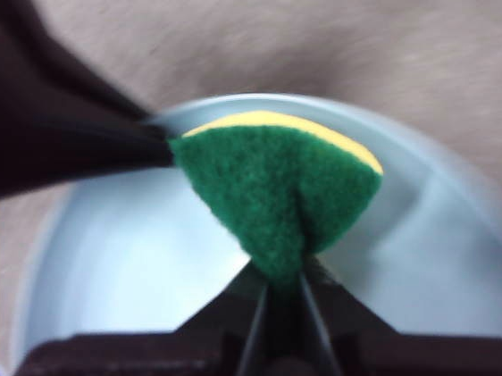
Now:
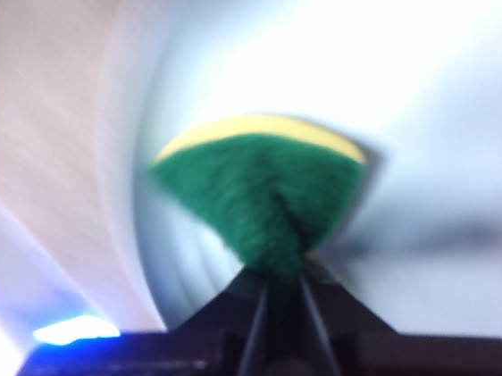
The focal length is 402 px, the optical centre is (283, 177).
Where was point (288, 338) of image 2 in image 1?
on the gripper
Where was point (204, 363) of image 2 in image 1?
on the gripper
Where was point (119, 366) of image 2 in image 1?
on the gripper
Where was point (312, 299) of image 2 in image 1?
on the gripper
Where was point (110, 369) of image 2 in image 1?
on the gripper
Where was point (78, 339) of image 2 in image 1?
on the gripper
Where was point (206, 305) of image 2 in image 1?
on the gripper
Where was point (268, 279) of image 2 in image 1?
on the gripper
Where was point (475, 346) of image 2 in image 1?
on the gripper
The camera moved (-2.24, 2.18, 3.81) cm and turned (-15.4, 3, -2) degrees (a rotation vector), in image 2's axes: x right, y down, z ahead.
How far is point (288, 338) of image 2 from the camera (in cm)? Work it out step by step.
Match in image 1: it moves with the camera, so can't triangulate
Depth by eye ≈ 11.4 cm
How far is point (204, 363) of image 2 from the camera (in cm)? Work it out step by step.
Match in image 1: it moves with the camera, so can't triangulate
Depth by eye ≈ 5.4 cm
